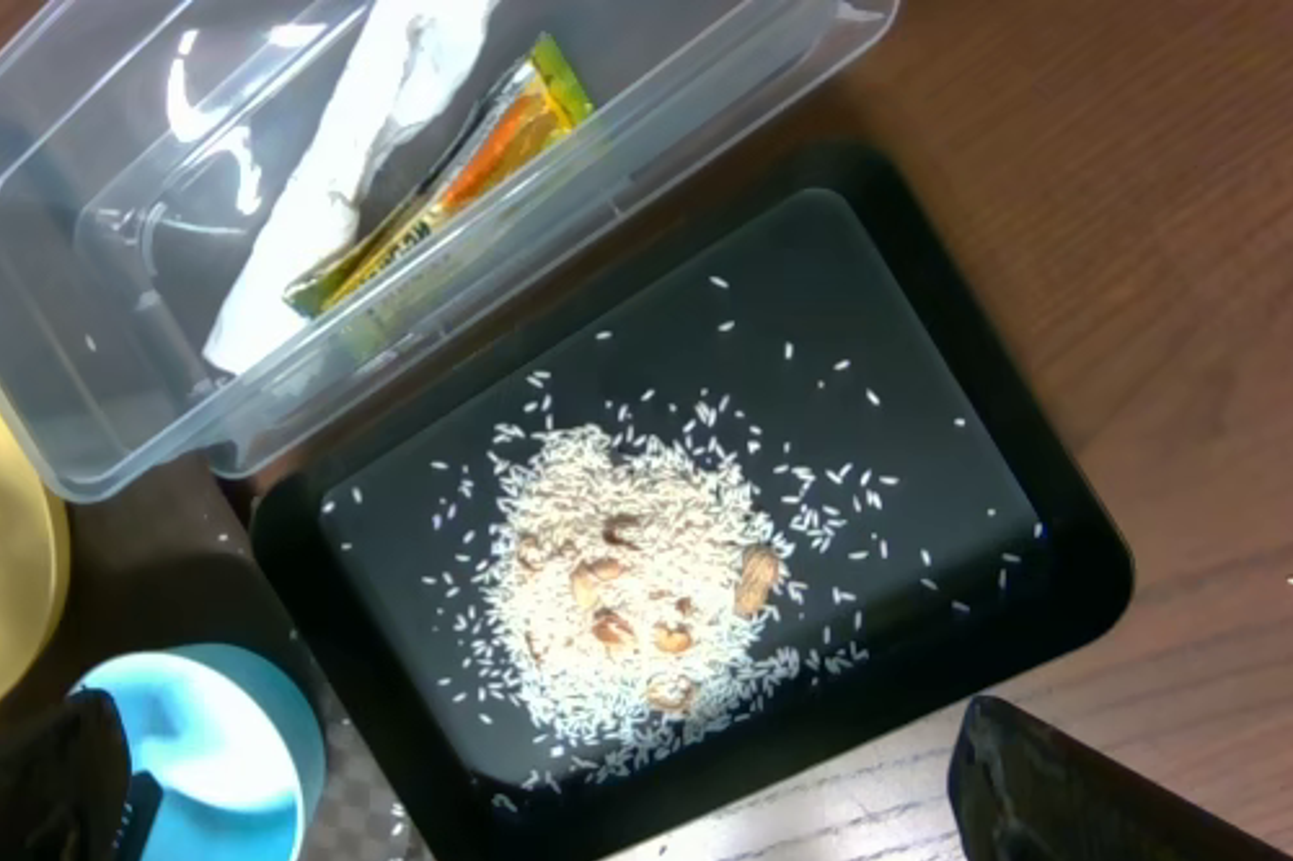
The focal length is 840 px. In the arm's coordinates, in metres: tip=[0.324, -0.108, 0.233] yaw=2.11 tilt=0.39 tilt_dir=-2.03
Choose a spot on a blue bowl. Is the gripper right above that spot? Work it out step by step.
Blue bowl: at (257, 784)
Going straight down, the gripper lands at: (667, 492)
Gap right in the picture ≈ -0.185 m
Gap up in the picture ≈ -0.143 m
Picture right, in the arm's axes = (cos(yaw), sin(yaw)) = (cos(2.11), sin(2.11)) = (-0.513, 0.858)
Picture up, in the arm's axes = (-sin(yaw), cos(yaw)) = (-0.858, -0.513)
Move = gap right × picture right + gap up × picture up = -0.185 × (-0.513, 0.858) + (-0.143) × (-0.858, -0.513) = (0.218, -0.085) m
Goal = tip + move = (0.324, -0.108) + (0.218, -0.085) = (0.542, -0.193) m
Length of the move = √(0.218² + (-0.085)²) = 0.234 m
Lined up (within 0.02 m)? 0.234 ≥ 0.02, so no
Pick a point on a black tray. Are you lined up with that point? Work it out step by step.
Black tray: at (813, 262)
Going straight down, the gripper lands at: (667, 492)
Gap right in the picture ≈ 0.052 m
Gap up in the picture ≈ 0.087 m
Picture right, in the arm's axes = (cos(yaw), sin(yaw)) = (cos(2.11), sin(2.11)) = (-0.513, 0.858)
Picture up, in the arm's axes = (-sin(yaw), cos(yaw)) = (-0.858, -0.513)
Move = gap right × picture right + gap up × picture up = 0.052 × (-0.513, 0.858) + 0.087 × (-0.858, -0.513) = (-0.101, 0.000) m
Goal = tip + move = (0.324, -0.108) + (-0.101, 0.000) = (0.223, -0.108) m
Length of the move = √((-0.101)² + 0.000²) = 0.101 m
Lined up (within 0.02 m)? 0.101 ≥ 0.02, so no
